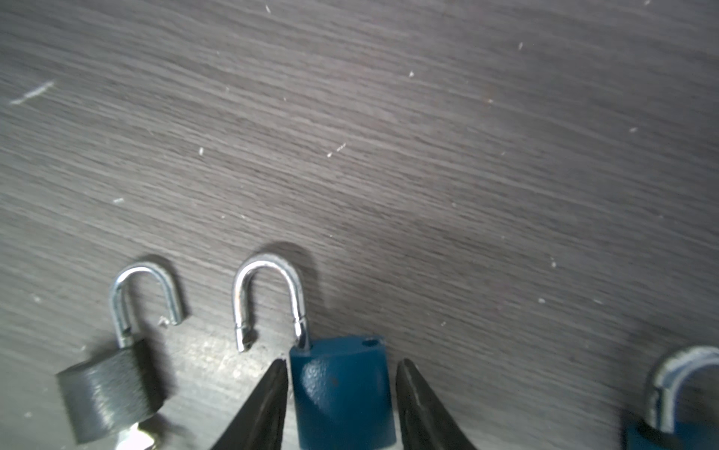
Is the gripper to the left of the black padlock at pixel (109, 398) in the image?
no
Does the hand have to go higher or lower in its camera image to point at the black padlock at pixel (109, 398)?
down
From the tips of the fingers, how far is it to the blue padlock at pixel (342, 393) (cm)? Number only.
0.8
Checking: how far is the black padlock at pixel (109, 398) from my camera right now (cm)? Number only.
9.9
